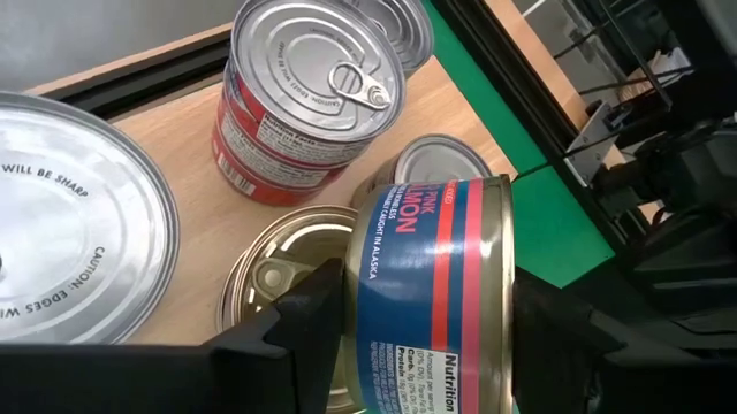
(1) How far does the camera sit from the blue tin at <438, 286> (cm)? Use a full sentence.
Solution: The blue tin at <438, 286> lies at roughly 8.9 centimeters from the camera.
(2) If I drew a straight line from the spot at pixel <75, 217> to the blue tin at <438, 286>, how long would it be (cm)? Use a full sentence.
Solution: The real-world distance between the spot at pixel <75, 217> and the blue tin at <438, 286> is approximately 11.1 centimeters.
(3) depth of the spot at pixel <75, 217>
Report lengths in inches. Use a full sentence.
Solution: From the lens, the spot at pixel <75, 217> is about 4.5 inches away.
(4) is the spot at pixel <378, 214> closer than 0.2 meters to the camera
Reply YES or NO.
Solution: YES
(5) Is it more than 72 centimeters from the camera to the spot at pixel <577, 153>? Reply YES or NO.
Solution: NO
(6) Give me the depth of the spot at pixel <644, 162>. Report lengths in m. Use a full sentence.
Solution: The spot at pixel <644, 162> appears at a camera distance of 0.444 meters.
